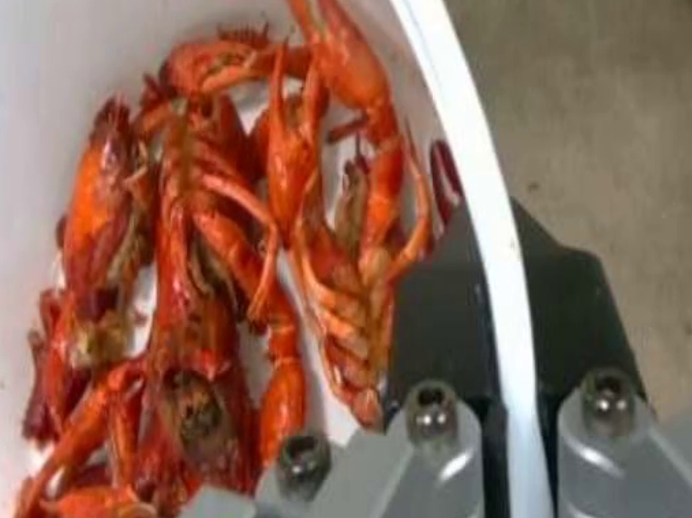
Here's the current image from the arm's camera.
> What's the z-distance of pixel (83, 142) from the camera?
9.1 inches
> What's the as-the-crow-flies distance from pixel (171, 124) to pixel (25, 186)?
2.1 inches
> Find the distance between pixel (179, 147) and pixel (122, 149).
0.8 inches
> depth of pixel (179, 147)
8.4 inches
